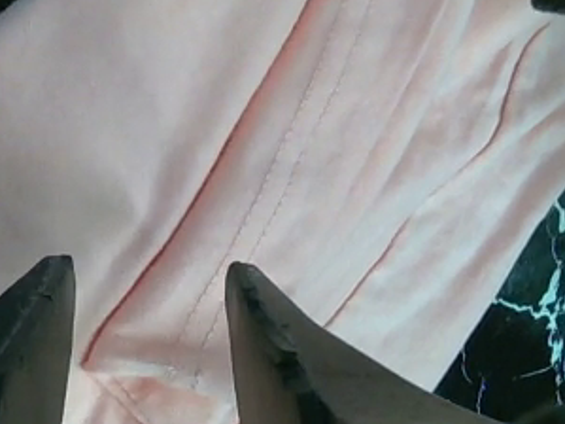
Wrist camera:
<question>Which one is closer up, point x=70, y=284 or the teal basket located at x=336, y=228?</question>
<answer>Teal basket not found.</answer>
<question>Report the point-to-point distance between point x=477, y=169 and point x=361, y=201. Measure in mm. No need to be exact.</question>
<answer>88 mm.</answer>
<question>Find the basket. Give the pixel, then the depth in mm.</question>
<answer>Not visible.</answer>
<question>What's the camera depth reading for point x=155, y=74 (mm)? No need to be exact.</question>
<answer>164 mm.</answer>
